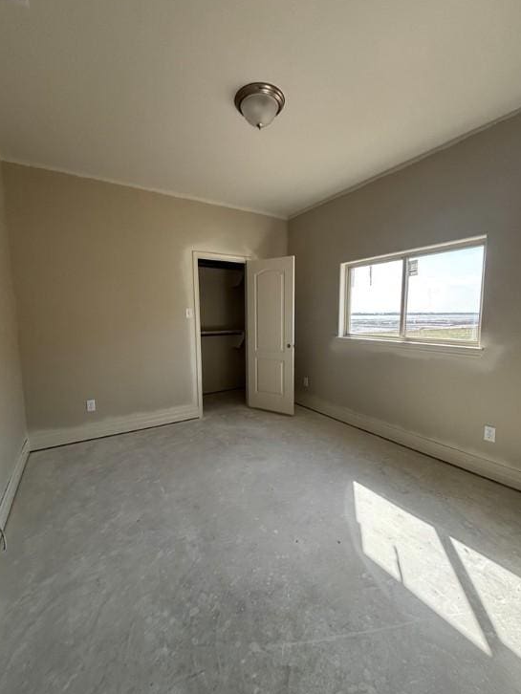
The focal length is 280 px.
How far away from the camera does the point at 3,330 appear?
84.8 inches

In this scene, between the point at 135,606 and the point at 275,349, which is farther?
the point at 275,349

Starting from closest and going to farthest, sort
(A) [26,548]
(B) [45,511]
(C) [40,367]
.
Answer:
1. (A) [26,548]
2. (B) [45,511]
3. (C) [40,367]

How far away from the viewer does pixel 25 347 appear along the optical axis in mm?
2626

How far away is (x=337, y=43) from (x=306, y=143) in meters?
0.86

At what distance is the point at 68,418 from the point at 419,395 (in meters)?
3.42

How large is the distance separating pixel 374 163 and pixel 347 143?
464 mm

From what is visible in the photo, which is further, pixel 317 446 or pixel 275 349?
pixel 275 349

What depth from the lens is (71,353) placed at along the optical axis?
281 centimetres

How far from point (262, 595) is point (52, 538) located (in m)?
1.25

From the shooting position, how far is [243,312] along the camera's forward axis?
196 inches

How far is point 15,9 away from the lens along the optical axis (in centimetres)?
126

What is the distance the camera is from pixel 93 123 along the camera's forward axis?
2.01 meters

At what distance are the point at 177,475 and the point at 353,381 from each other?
2070 mm

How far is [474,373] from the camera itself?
218 cm

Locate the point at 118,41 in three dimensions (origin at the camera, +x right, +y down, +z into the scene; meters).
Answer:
(-0.72, -1.54, 1.41)

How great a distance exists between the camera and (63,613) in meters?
1.22

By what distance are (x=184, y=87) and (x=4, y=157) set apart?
6.24 ft

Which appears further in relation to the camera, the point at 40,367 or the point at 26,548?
the point at 40,367

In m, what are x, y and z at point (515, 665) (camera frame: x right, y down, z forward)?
(0.93, 1.16, 1.00)

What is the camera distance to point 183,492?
2.04m

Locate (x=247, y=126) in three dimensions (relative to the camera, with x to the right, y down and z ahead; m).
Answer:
(-0.09, -1.61, 2.02)

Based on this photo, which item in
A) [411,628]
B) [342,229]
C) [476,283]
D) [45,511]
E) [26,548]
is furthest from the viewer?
[342,229]
